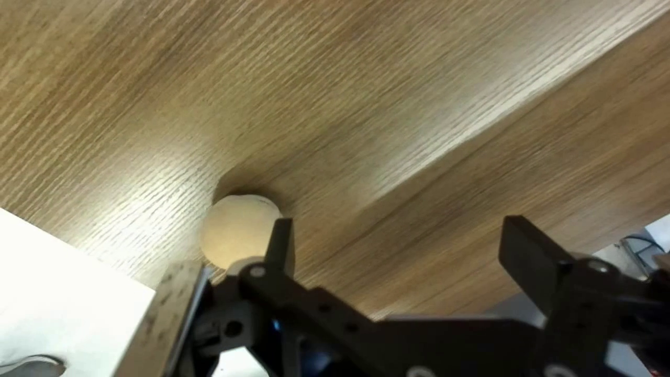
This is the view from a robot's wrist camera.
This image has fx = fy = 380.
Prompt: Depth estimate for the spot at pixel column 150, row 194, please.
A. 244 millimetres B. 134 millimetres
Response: A

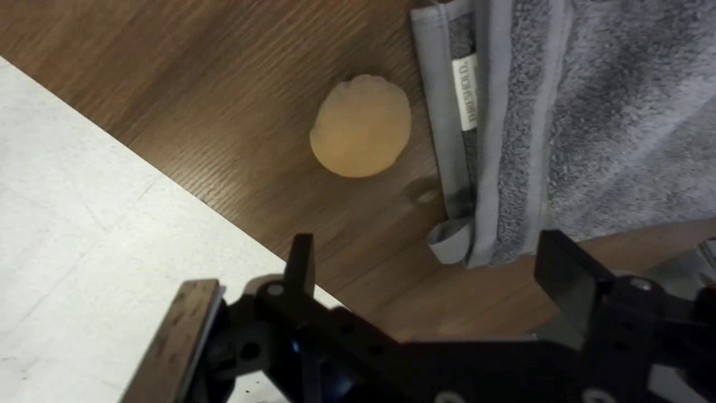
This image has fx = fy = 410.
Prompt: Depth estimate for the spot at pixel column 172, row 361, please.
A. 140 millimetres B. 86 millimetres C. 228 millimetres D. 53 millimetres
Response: B

